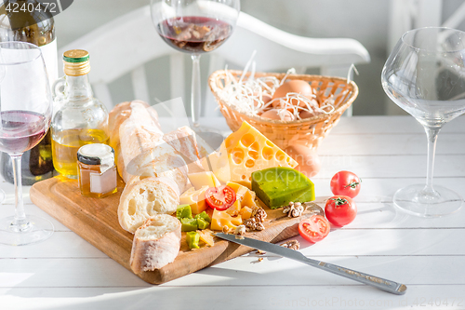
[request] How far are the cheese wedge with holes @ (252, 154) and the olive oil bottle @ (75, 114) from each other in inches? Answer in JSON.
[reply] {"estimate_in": 9.5}
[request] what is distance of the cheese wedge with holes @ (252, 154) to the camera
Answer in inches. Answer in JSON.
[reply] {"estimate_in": 40.9}
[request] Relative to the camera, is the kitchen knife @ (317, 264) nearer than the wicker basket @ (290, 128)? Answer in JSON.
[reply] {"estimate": true}
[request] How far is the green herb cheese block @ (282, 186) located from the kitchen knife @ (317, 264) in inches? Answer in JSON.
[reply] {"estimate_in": 5.7}
